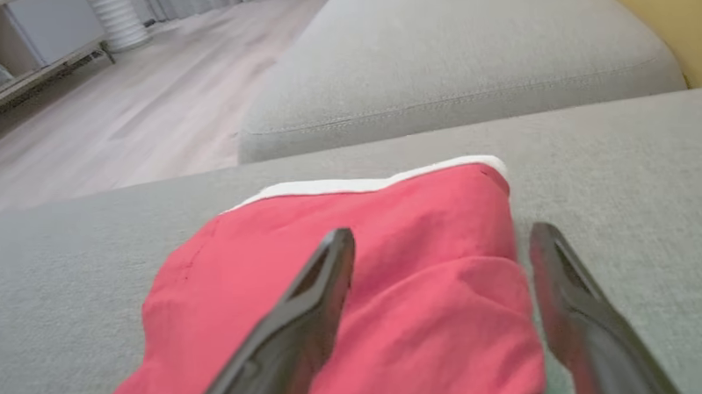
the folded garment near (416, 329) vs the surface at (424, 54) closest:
folded garment near (416, 329)
